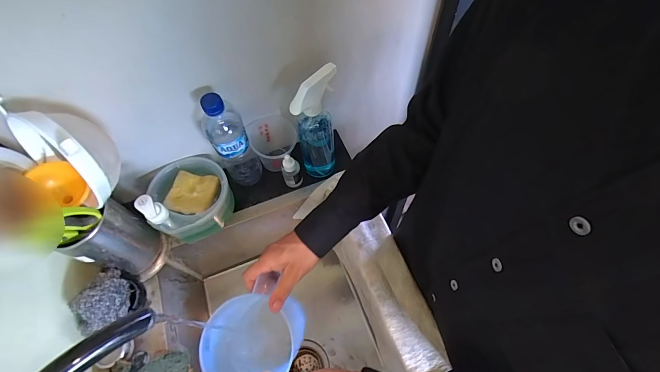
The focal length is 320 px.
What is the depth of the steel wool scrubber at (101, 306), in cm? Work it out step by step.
Opposite edges: (74, 316), (130, 282)
Actual size: about 10.0 cm
Size in the image = sqrt((130 - 74)^2 + (316 - 282)^2) = 66 px
Depth = focal length * actual size / size in the image = 320 * 10.0 / 66 = 48.5 cm
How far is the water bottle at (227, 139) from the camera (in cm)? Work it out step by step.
Opposite edges: (207, 92), (250, 186)
Actual size: about 18.4 cm
Size in the image = sqrt((250 - 207)^2 + (186 - 92)^2) = 103 px
Depth = focal length * actual size / size in the image = 320 * 18.4 / 103 = 57.2 cm
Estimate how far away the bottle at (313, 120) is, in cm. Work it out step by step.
Opposite edges: (323, 65), (321, 178)
Actual size: about 20.6 cm
Size in the image = sqrt((323 - 321)^2 + (178 - 65)^2) = 113 px
Depth = focal length * actual size / size in the image = 320 * 20.6 / 113 = 58.3 cm
